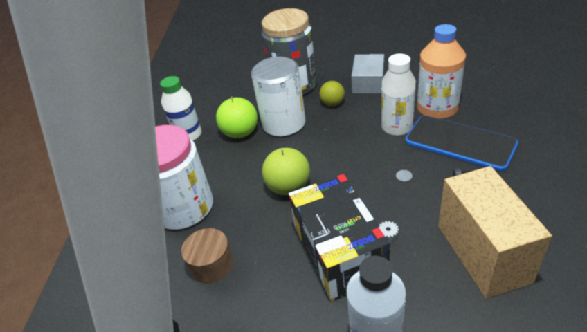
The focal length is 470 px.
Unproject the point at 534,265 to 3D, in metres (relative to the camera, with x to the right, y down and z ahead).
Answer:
(0.257, 0.106, 0.507)

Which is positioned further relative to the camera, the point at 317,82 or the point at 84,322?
the point at 317,82

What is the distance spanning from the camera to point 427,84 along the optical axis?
0.73 m

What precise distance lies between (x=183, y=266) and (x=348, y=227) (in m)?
0.23

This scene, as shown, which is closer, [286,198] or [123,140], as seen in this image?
[123,140]

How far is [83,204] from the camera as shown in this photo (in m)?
0.24

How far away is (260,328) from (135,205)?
33.5cm

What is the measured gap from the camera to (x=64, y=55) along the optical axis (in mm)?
186

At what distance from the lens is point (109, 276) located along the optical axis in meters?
0.27

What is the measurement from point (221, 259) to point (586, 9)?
89.3cm

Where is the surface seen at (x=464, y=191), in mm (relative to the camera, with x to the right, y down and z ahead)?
(192, 28, 533)

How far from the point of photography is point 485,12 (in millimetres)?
1003

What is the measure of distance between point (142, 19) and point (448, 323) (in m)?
0.45

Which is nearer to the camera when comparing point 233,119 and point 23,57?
point 23,57

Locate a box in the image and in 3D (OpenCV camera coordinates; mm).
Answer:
[492,232], at (204, 68, 488)

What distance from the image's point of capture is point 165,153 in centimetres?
59.0

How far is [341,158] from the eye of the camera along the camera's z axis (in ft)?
2.38

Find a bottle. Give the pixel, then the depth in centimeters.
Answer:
(398, 96), 69.9 centimeters

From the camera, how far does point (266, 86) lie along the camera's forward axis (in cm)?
71.3

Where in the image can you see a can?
(279,95)
